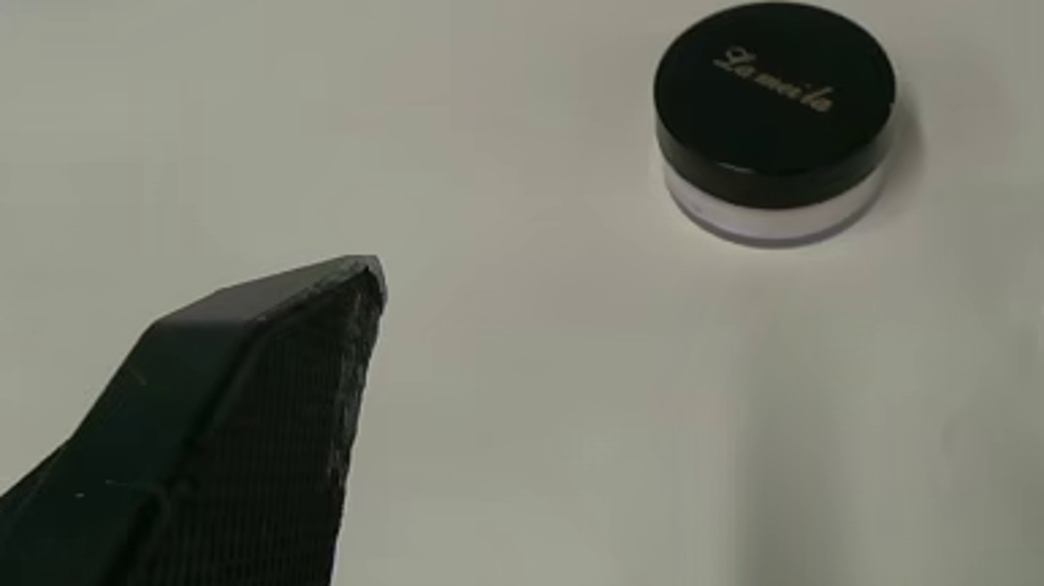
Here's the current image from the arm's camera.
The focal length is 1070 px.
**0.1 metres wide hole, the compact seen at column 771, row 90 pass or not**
yes

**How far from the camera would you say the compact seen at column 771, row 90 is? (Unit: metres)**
0.231 metres

